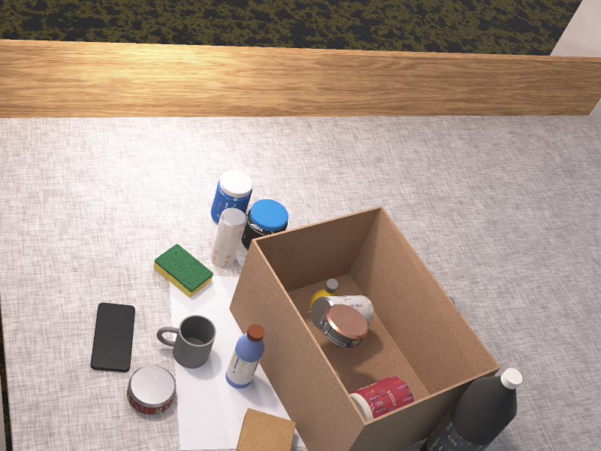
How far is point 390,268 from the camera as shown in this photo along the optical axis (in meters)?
1.646

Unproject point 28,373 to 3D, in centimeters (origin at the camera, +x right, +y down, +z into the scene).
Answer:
(-48.1, 26.3, 143.5)

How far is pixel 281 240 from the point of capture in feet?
5.018

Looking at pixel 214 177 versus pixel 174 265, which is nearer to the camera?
pixel 174 265

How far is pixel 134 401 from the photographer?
142.4 centimetres

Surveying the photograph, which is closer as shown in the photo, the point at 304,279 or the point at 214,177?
the point at 304,279

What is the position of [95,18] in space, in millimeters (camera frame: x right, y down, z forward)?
(-859, -865, 3387)

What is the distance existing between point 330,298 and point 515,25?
316.2 cm

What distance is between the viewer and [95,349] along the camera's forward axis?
4.894ft

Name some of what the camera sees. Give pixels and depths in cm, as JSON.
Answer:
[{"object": "can", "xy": [151, 389], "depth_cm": 143.8}]

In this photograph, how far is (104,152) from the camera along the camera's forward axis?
1.836 m

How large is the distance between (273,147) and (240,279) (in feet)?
1.722

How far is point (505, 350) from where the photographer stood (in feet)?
5.766

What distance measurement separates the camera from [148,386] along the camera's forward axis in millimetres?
1440

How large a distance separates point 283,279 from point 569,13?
3490 mm

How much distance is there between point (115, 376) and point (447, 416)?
0.602m

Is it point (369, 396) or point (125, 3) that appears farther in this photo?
point (125, 3)

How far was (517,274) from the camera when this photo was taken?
1923 mm
